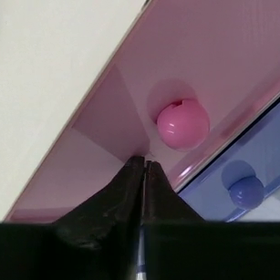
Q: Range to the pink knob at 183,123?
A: around 0.12 metres
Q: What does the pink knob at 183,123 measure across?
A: around 0.02 metres
